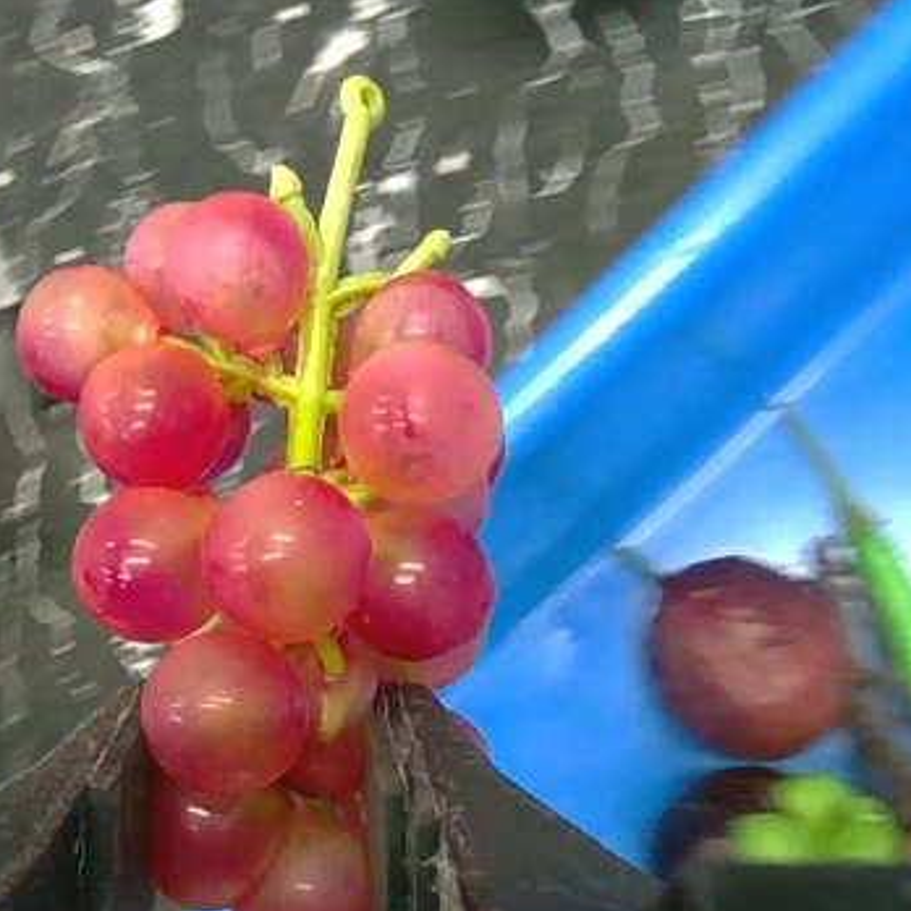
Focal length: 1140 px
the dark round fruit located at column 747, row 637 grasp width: 0.051 meters
